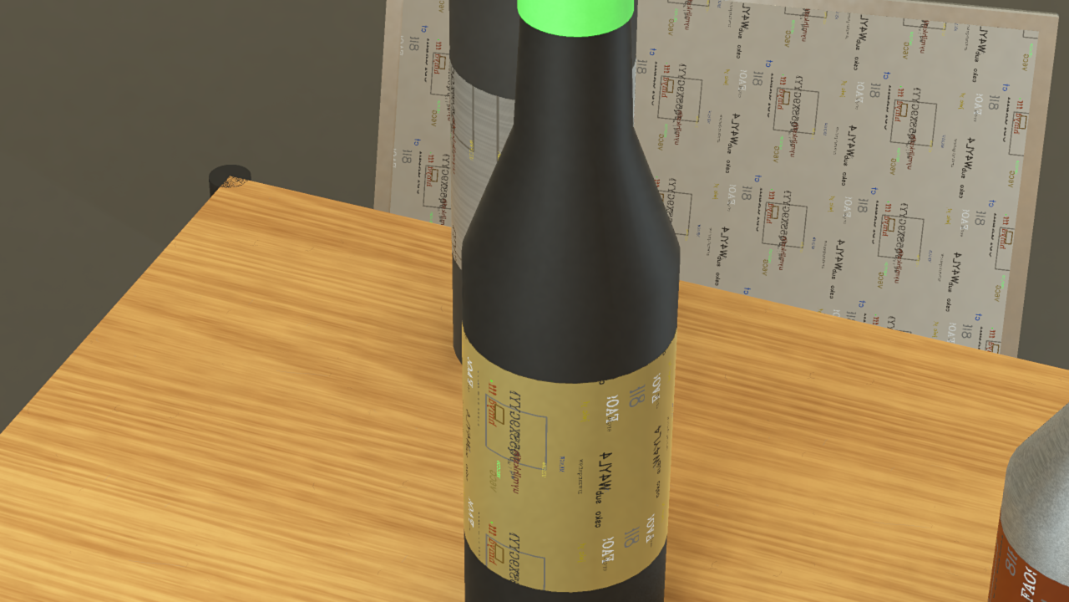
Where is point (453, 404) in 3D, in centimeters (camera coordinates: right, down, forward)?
(-2.7, 3.5, 91.5)

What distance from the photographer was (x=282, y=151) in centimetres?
163.8

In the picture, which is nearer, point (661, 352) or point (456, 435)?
point (661, 352)

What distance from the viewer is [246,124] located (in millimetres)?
1662

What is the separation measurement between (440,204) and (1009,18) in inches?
12.20

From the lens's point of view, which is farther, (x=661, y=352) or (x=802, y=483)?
(x=802, y=483)

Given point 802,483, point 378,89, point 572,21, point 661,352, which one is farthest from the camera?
point 378,89

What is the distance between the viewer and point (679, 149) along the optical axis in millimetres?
1411

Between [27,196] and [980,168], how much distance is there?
56.4 centimetres

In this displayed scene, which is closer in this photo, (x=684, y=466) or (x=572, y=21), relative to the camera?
(x=572, y=21)

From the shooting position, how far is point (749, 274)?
142.1 centimetres

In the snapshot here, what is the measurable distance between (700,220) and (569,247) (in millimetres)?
706

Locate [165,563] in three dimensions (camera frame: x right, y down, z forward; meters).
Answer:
(-0.115, 0.081, 0.849)

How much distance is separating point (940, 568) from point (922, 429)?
69 millimetres

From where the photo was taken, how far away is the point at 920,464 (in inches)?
35.07

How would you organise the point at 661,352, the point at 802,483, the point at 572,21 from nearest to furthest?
the point at 572,21
the point at 661,352
the point at 802,483

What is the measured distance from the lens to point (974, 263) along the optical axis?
140.0cm

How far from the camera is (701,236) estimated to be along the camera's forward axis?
4.659ft

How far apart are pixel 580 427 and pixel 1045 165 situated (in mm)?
943

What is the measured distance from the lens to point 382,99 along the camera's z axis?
4.698ft

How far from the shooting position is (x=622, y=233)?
0.720 m

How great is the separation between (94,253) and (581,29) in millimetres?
901

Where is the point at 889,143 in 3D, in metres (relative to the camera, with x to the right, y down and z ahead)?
(0.181, -0.080, 1.393)
